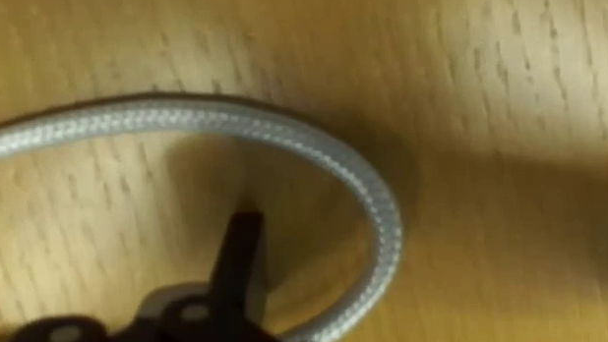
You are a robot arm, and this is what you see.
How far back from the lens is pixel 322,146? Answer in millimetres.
Pixel 322,146 sits about 150mm away.
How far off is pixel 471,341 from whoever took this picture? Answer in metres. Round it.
That's 0.17m.
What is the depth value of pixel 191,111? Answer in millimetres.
Somewhere near 149mm.
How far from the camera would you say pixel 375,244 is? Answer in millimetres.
About 158mm.
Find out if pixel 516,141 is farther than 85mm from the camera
yes
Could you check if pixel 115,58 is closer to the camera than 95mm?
no
